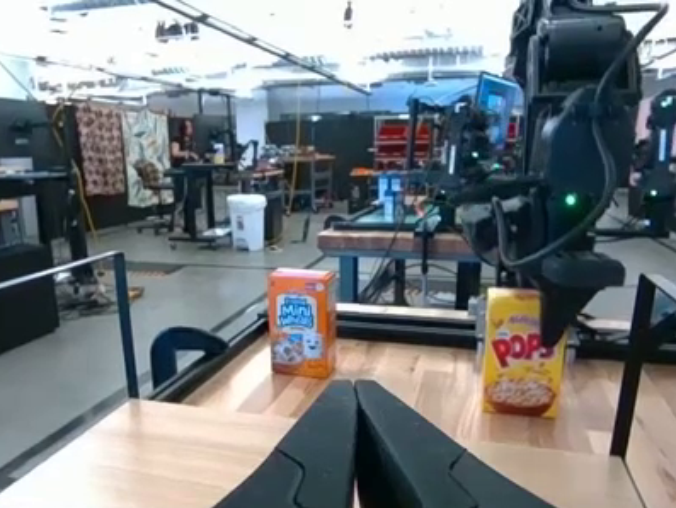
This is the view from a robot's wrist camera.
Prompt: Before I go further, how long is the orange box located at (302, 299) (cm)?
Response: 12.8

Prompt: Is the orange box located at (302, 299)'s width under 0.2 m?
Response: yes

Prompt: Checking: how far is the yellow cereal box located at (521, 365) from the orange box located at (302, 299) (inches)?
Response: 9.8

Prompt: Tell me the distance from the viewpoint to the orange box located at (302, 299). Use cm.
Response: 64.3

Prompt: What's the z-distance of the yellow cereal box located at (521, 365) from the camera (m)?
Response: 0.541

